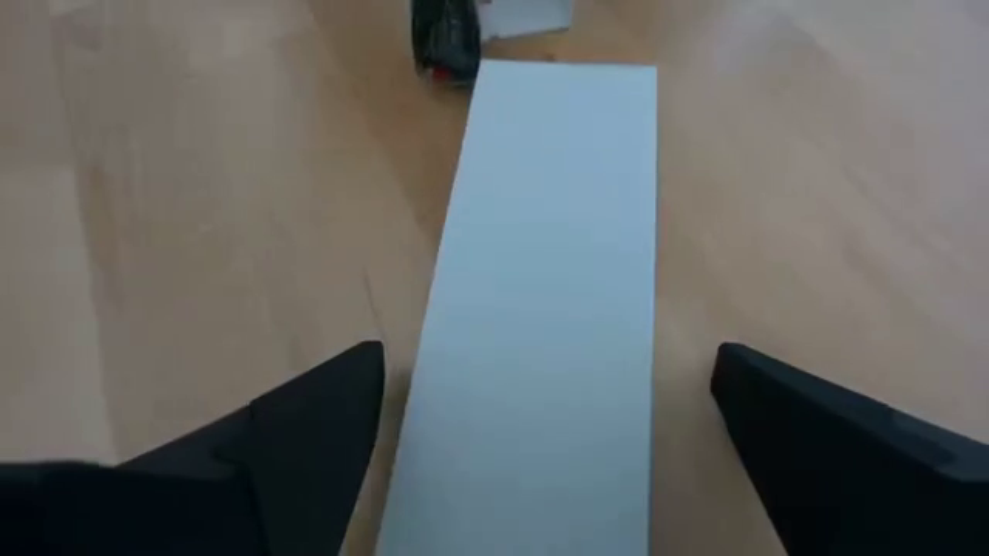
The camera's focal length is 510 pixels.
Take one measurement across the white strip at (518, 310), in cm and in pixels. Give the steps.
Physical size ≈ 5.1 cm
Edge pixels: (429, 307), (653, 315)
Apparent size = √((653 − 429)² + (315 − 307)²) = 224 px
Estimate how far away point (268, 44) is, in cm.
17.4
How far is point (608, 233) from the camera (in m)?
0.12
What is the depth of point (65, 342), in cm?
12.9
